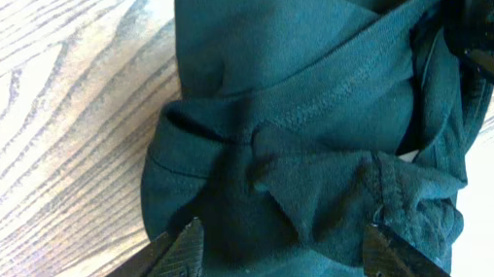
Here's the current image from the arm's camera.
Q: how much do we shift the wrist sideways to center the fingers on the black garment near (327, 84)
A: Should be 1.0 inches to the right.
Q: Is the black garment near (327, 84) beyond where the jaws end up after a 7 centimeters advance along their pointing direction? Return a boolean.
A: true
